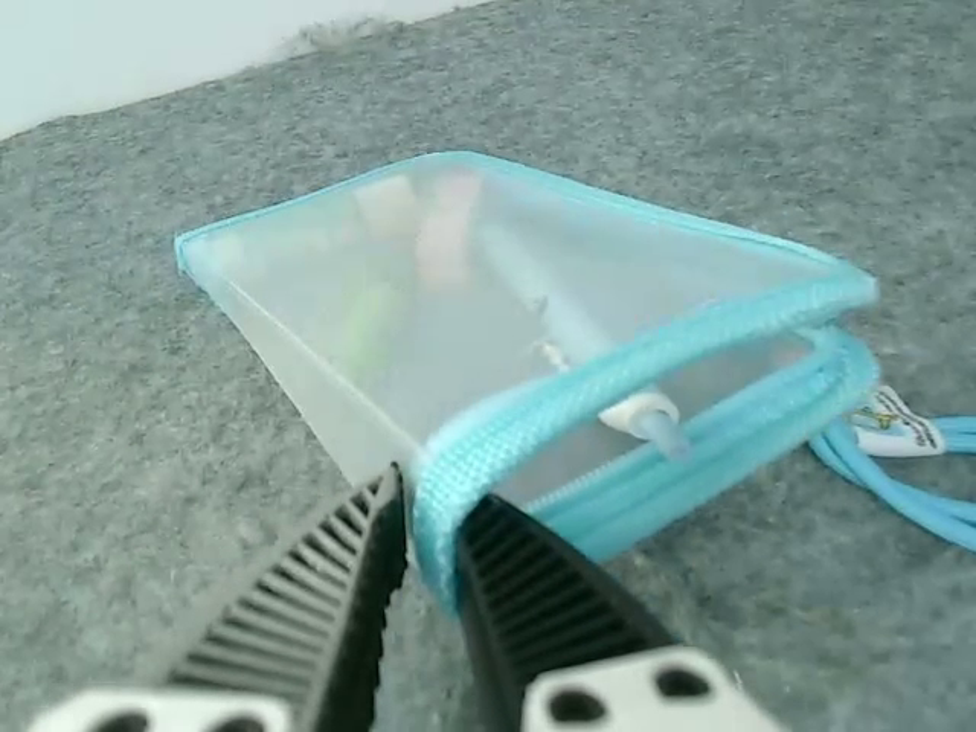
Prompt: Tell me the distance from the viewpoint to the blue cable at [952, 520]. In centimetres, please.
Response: 18.2

